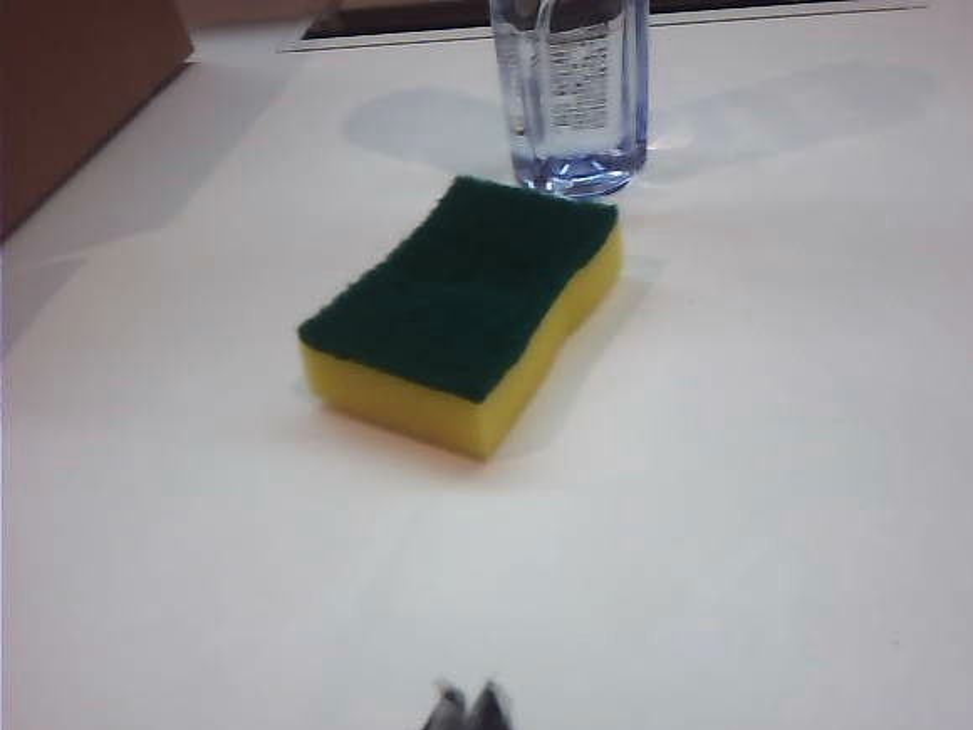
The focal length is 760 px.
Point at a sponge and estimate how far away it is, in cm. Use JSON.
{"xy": [460, 311], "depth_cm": 24.6}
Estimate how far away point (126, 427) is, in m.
0.263
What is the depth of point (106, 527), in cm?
23.3
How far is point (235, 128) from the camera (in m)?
0.419
